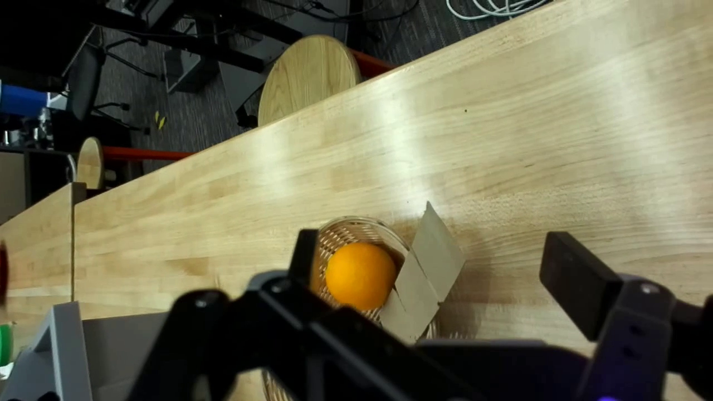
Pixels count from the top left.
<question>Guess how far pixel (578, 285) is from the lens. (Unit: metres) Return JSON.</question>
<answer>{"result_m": 0.134}</answer>
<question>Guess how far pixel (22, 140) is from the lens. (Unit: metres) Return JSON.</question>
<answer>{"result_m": 2.373}</answer>
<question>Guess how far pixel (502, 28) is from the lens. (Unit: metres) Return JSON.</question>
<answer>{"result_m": 0.309}</answer>
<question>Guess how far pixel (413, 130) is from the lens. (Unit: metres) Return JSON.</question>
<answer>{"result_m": 0.358}</answer>
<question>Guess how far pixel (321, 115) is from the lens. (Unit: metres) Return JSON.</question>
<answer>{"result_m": 0.433}</answer>
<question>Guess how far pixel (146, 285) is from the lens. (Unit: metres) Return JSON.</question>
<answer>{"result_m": 0.698}</answer>
